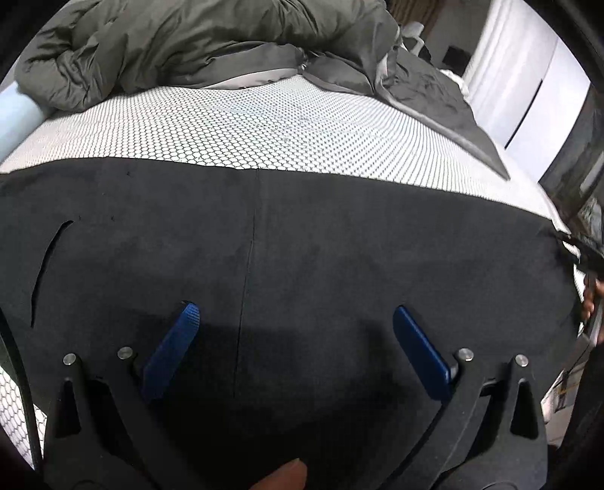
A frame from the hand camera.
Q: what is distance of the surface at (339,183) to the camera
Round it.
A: 0.23 m
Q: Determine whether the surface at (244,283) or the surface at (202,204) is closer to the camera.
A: the surface at (244,283)
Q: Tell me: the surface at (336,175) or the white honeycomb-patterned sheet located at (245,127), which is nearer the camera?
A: the surface at (336,175)
